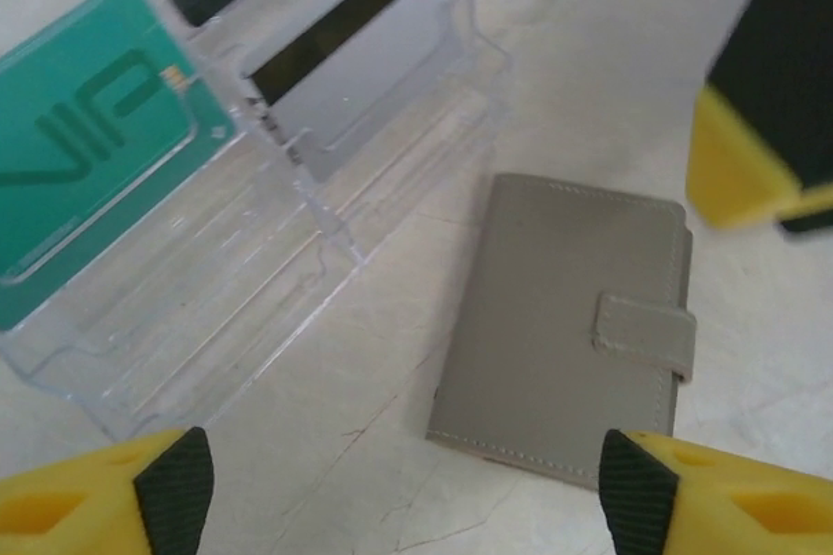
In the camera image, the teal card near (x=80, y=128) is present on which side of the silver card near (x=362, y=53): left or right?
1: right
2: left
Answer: 2
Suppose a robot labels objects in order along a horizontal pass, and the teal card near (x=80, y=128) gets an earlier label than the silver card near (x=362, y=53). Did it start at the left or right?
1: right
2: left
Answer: 2
